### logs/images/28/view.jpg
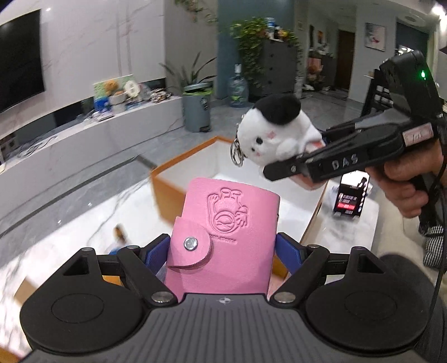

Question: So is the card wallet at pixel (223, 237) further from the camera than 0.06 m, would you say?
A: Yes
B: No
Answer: A

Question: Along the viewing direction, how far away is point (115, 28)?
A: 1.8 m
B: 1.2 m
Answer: B

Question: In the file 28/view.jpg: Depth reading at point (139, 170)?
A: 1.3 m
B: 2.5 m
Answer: A

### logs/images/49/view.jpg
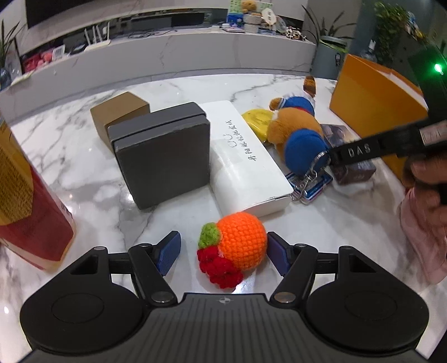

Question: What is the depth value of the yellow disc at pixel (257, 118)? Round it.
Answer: 0.2 m

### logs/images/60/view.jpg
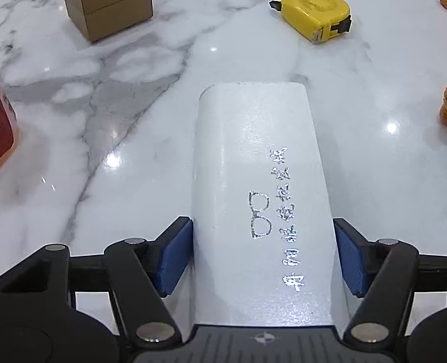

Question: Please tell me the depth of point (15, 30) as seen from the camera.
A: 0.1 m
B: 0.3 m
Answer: B

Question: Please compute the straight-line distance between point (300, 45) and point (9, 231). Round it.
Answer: 0.2 m

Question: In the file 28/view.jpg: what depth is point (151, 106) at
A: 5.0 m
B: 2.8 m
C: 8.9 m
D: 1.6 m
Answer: D

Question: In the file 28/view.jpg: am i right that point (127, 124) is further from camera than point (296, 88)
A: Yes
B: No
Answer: B

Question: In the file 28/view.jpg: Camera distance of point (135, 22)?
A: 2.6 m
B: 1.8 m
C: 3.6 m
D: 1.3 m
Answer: D

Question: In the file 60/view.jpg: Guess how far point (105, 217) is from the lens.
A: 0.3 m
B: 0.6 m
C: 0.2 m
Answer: C

